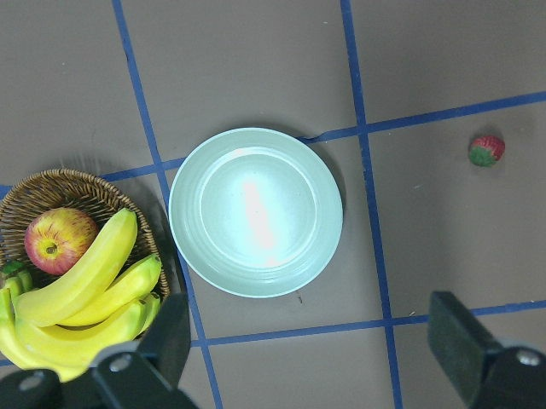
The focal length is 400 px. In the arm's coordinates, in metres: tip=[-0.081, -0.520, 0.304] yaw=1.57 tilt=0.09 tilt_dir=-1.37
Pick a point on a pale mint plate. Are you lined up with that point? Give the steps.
Pale mint plate: pixel (257, 213)
Spot straight below the gripper: (319, 180)
Error right in the image: about -0.072 m
Error up in the image: about -0.041 m
Image right, in the arm's axes = (cos(yaw), sin(yaw)) = (cos(1.57), sin(1.57)) = (0.001, 1.000)
Image up, in the arm's axes = (-sin(yaw), cos(yaw)) = (-1.000, 0.001)
Move = error right * image right + error up * image up = -0.072 * (0.001, 1.000) + (-0.041) * (-1.000, 0.001) = (0.041, -0.072) m
New position = tip + move = (-0.081, -0.520) + (0.041, -0.072) = (-0.040, -0.592) m
Length of the move = sqrt(0.041^2 + (-0.072)^2) = 0.083 m
Lined up (within 0.02 m)? 0.083 >= 0.02, so no
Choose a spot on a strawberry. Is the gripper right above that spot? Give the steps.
Strawberry: pixel (486, 152)
Spot straight below the gripper: (319, 180)
Error right in the image: about 0.166 m
Error up in the image: about 0.030 m
Image right, in the arm's axes = (cos(yaw), sin(yaw)) = (cos(1.57), sin(1.57)) = (0.001, 1.000)
Image up, in the arm's axes = (-sin(yaw), cos(yaw)) = (-1.000, 0.001)
Move = error right * image right + error up * image up = 0.166 * (0.001, 1.000) + 0.030 * (-1.000, 0.001) = (-0.030, 0.166) m
New position = tip + move = (-0.081, -0.520) + (-0.030, 0.166) = (-0.111, -0.354) m
Length of the move = sqrt((-0.030)^2 + 0.166^2) = 0.169 m
Lined up (within 0.02 m)? 0.169 >= 0.02, so no
